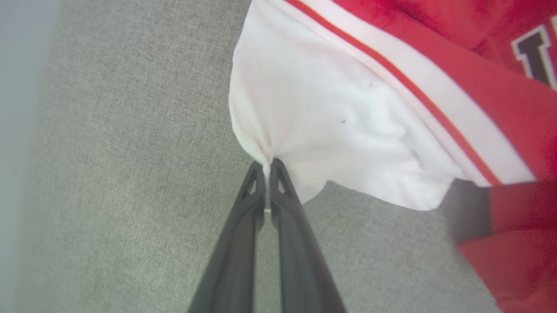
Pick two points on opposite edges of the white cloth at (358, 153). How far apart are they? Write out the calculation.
Real span ≈ 15.1 cm
Endpoints: (234, 53), (427, 209)
Apparent span = √((427 − 234)² + (209 − 53)²) = 248 px
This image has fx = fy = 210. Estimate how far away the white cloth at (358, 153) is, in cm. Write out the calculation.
Depth = focal length × real span / apparent span = 210 × 15.1 / 248 = 12.8 cm
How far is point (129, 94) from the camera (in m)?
0.148
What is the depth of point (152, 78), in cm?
14.4
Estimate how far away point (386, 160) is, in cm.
12.5
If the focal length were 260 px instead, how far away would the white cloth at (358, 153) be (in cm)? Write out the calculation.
Depth = focal length × real span / apparent span = 260 × 15.1 / 248 = 15.8 cm
